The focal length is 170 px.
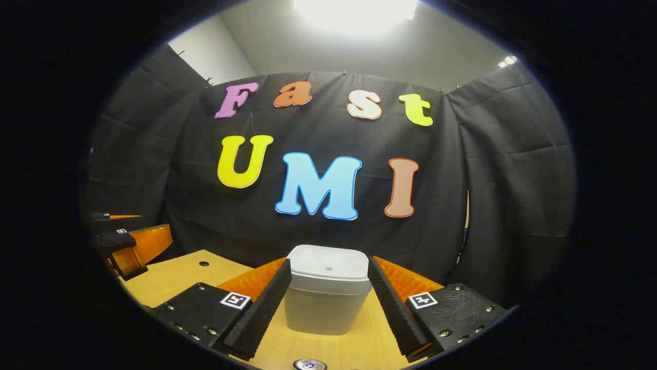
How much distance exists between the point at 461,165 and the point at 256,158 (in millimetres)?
999

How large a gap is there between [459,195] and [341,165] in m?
0.595

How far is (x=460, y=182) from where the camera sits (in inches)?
23.77

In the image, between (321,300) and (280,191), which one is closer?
(321,300)

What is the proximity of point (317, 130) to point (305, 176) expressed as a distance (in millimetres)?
255

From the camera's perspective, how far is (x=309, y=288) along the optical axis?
25.0 cm

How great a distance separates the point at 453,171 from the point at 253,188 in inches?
37.72

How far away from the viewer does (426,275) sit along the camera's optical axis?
61.0 cm

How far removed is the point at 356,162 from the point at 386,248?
45.3 cm

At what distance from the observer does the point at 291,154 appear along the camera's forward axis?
27.39 inches

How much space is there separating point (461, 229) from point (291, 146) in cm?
92.5

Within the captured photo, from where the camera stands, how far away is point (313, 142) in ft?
2.330

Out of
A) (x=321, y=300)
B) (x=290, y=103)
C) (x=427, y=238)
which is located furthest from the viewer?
(x=290, y=103)

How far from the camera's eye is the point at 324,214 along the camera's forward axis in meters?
0.663

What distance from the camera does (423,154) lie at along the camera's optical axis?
0.697m

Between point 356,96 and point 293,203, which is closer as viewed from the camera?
point 293,203

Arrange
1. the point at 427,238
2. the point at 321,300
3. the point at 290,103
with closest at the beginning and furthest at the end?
the point at 321,300
the point at 427,238
the point at 290,103

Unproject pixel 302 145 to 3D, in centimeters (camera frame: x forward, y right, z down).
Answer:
(70.9, -12.6, -22.5)

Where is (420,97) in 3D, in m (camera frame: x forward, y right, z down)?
(0.728, 0.542, -0.631)

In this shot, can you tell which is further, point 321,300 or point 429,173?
point 429,173

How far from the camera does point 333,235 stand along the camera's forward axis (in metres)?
0.668

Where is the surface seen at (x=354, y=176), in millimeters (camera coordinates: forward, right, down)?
(677, 101, -64)

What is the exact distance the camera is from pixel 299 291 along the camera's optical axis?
25.1 cm
